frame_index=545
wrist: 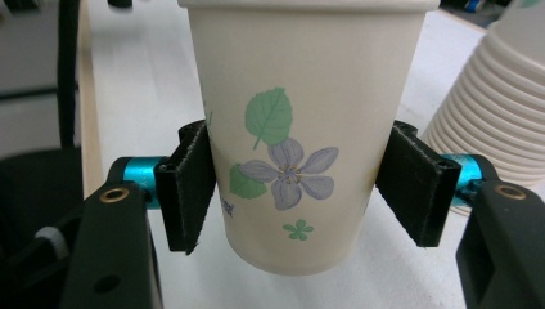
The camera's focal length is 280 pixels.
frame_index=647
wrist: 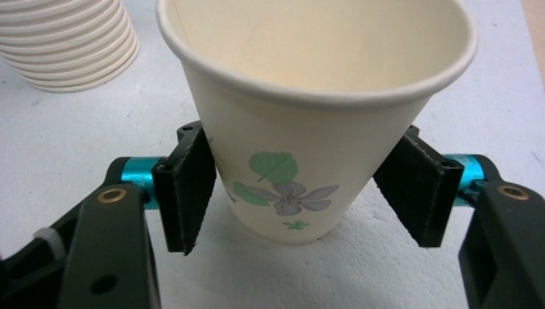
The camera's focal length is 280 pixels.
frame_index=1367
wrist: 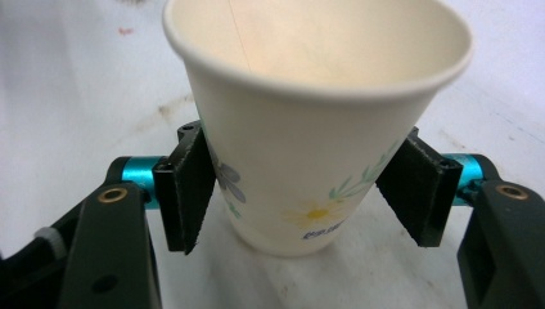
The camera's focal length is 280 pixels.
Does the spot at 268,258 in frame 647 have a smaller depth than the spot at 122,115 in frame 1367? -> Yes
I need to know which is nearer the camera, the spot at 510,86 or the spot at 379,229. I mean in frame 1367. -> The spot at 379,229
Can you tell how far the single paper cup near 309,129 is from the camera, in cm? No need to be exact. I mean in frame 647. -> 5 centimeters
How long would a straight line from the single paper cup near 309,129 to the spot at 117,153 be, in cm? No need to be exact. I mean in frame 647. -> 12 centimeters
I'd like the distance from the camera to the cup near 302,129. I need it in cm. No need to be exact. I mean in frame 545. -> 7 centimeters
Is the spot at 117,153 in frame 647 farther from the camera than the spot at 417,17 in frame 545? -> Yes
